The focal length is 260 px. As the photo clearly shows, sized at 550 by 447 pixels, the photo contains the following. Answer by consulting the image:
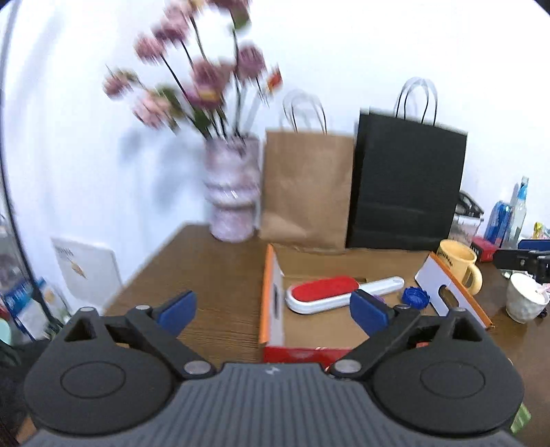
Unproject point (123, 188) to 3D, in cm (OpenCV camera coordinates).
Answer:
(-47.9, -12.9, 71.2)

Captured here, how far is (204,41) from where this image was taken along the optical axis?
0.51 meters

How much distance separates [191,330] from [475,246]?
739mm

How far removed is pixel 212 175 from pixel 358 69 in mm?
429

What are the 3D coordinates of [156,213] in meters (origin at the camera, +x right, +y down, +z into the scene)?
(-0.361, -0.050, 0.732)

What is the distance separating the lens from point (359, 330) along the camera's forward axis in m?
0.36

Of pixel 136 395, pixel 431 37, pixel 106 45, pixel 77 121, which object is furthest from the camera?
pixel 77 121

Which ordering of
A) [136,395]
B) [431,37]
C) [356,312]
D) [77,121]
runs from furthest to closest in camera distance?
1. [77,121]
2. [431,37]
3. [356,312]
4. [136,395]

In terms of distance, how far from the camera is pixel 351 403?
45mm

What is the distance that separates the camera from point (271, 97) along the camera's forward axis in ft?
1.84

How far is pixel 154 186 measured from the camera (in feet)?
2.29

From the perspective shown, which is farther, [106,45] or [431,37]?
[106,45]

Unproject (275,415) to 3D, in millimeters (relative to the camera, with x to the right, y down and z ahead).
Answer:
(0, 39, 43)

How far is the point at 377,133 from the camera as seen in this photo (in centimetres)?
47.4

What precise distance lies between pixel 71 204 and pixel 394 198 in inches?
42.55

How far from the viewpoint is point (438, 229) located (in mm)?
523

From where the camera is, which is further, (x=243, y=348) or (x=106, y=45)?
(x=106, y=45)

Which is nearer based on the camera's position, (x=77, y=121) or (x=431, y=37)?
(x=431, y=37)

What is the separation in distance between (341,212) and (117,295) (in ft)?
1.64

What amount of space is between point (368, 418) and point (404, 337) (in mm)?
42

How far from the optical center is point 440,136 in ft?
1.46

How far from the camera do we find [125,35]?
0.50 m

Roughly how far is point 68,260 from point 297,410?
1258 mm
